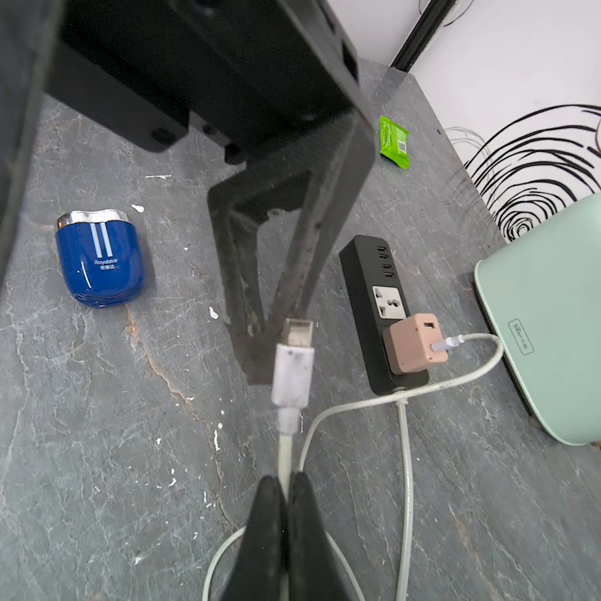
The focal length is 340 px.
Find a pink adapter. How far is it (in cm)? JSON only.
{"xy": [412, 349], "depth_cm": 28.5}
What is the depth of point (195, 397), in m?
0.26
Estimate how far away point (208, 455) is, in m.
0.25
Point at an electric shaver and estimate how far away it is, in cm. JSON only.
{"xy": [99, 257], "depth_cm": 24.4}
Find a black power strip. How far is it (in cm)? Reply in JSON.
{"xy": [363, 275], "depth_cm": 34.9}
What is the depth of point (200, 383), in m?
0.27
